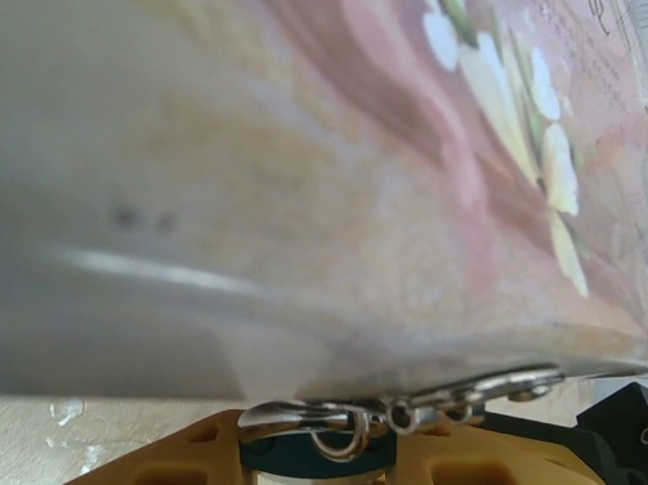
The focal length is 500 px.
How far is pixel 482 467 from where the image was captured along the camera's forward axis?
0.225ft

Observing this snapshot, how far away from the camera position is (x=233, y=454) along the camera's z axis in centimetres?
7.3

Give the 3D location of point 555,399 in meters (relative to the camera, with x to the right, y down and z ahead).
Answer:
(0.211, 0.143, 0.457)

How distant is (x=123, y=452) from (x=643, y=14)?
2.263 ft

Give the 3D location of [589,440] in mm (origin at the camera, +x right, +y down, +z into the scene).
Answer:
(71, 53, 133)

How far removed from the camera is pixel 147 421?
0.511ft

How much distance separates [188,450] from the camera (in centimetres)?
7.4

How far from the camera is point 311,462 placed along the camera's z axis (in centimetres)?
7.2

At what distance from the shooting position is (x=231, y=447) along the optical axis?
75 mm

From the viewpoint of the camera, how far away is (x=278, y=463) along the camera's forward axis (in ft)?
0.236

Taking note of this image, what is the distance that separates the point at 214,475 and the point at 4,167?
5.4 cm

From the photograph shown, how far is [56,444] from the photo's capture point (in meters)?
0.135
